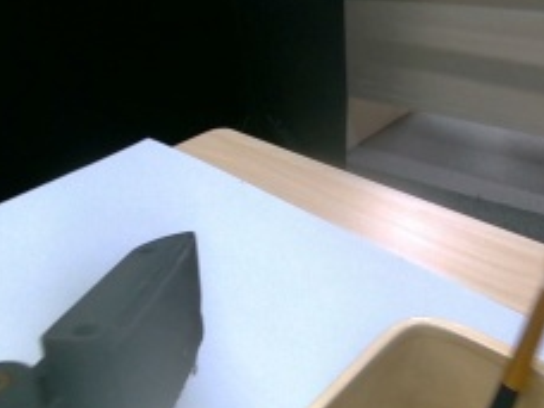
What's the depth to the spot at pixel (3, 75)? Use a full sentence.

From the lens, the spot at pixel (3, 75) is about 112.3 centimeters away.

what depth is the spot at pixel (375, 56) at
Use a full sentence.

The depth at the spot at pixel (375, 56) is 169.2 centimeters.

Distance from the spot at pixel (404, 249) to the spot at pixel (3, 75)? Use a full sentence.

In the real scene, the spot at pixel (3, 75) and the spot at pixel (404, 249) are separated by 99.2 centimeters, point to point.

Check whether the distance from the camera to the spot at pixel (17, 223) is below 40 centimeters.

No.

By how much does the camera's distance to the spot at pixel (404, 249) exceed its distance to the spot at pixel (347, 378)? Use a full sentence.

Compared with the spot at pixel (347, 378), the spot at pixel (404, 249) is farther from the lens by 25.9 centimeters.

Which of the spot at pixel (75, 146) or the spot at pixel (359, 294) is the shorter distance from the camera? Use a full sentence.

Comparing how far the spot at pixel (75, 146) and the spot at pixel (359, 294) are from the camera, the nearer is the spot at pixel (359, 294).

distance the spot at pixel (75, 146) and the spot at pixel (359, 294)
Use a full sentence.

The spot at pixel (75, 146) and the spot at pixel (359, 294) are 105.4 centimeters apart.

